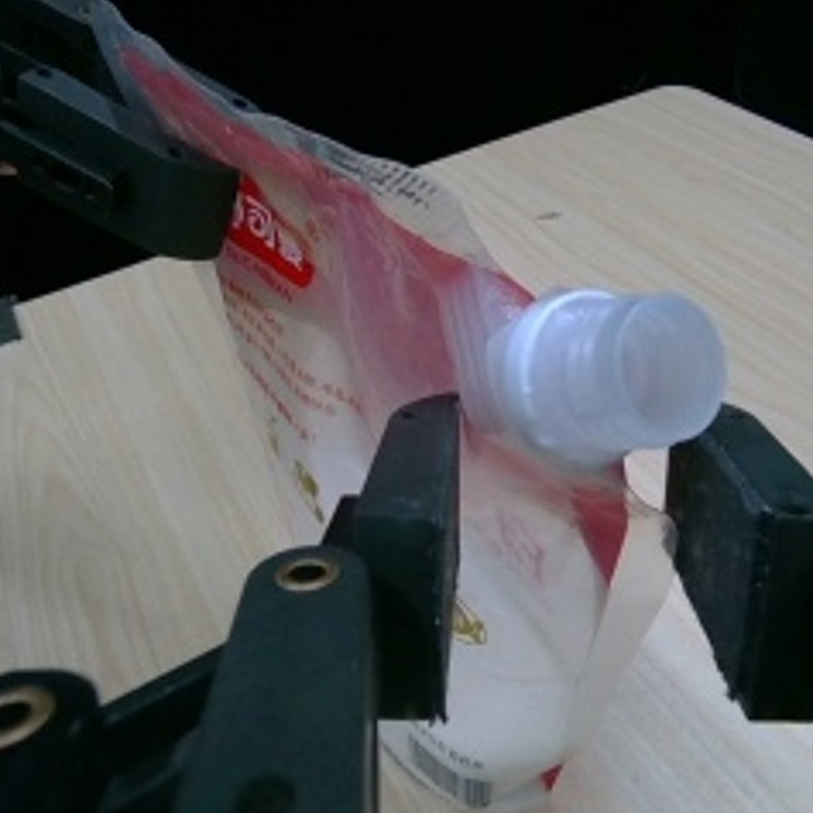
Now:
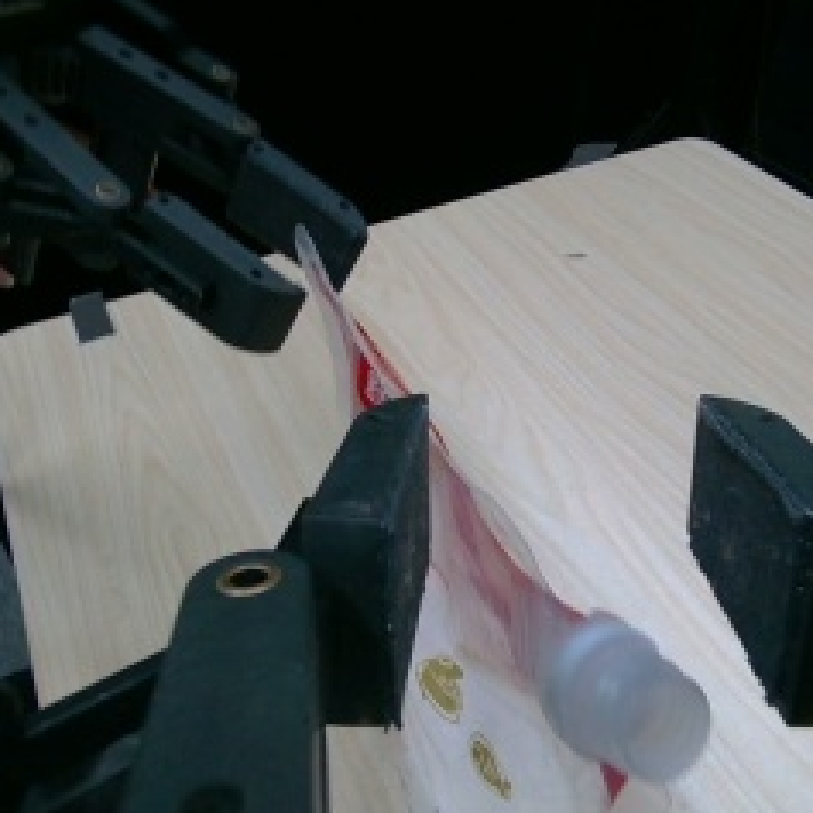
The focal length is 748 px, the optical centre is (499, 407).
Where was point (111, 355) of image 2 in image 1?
[16, 362]
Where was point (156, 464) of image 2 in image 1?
[60, 483]
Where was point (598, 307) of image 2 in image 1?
[577, 268]
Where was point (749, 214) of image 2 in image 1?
[741, 158]
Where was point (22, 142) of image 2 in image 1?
moved
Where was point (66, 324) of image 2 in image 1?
out of view
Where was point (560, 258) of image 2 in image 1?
[532, 219]
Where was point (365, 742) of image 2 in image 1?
out of view
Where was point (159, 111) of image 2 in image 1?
moved
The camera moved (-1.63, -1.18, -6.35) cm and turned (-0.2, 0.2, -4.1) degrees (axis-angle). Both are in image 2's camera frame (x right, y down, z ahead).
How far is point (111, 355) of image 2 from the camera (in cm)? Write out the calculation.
In image 1: (16, 362)
Lens distortion: small
With the camera's turn undone = (16, 362) rotated by (0.2, -0.2, 4.1) degrees = (17, 325)
Parallax in x = 17 − 111 = -94 px
Pixels from centre = 17 − 499 = -482 px
Depth = (focal length × move right − pixels from centre × move ahead) / parallax = (748 × (-1.63) − (-482) × (-6.35)) / (-94) = (-1219.24 − 3060.7) / (-94) = -4279.94 / (-94) = 45.5 cm
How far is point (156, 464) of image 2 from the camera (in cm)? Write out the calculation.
In image 1: (60, 483)
Lens distortion: small
With the camera's turn undone = (60, 483) rotated by (0.2, -0.2, 4.1) degrees = (52, 449)
Parallax in x = 52 − 156 = -104 px
Pixels from centre = 52 − 499 = -447 px
Depth = (focal length × move right − pixels from centre × move ahead) / parallax = (748 × (-1.63) − (-447) × (-6.35)) / (-104) = (-1219.24 − 2838.45) / (-104) = -4057.69 / (-104) = 39.0 cm
